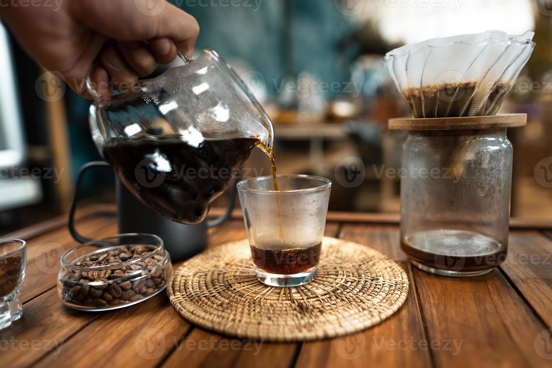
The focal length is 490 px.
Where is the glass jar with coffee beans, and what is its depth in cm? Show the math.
Location: (113, 271)
Opposite edges: (57, 285), (170, 258)
Size in pixels = √((170 − 57)² + (285 − 258)²) = 116 px
True size ≈ 9.6 cm
Depth = focal length × true size ÷ size in pixels = 490 × 9.6 ÷ 116 = 40.6 cm
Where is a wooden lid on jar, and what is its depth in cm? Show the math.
Location: (460, 122)
Opposite edges: (389, 124), (527, 120)
Size in pixels = √((527 − 389)² + (124 − 120)²) = 138 px
True size ≈ 11.9 cm
Depth = focal length × true size ÷ size in pixels = 490 × 11.9 ÷ 138 = 42.3 cm
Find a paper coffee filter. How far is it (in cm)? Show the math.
Location: (459, 73)
Opposite edges: (395, 85), (528, 58)
Size in pixels = √((528 − 395)² + (85 − 58)²) = 136 px
True size ≈ 11.7 cm
Depth = focal length × true size ÷ size in pixels = 490 × 11.7 ÷ 136 = 42.2 cm
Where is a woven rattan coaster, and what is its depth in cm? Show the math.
Location: (293, 308)
Opposite edges: (169, 297), (407, 291)
Size in pixels = √((407 − 169)² + (297 − 291)²) = 238 px
True size ≈ 19.8 cm
Depth = focal length × true size ÷ size in pixels = 490 × 19.8 ÷ 238 = 40.8 cm
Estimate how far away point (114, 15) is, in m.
0.419
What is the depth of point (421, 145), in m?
0.461
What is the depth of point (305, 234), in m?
0.426
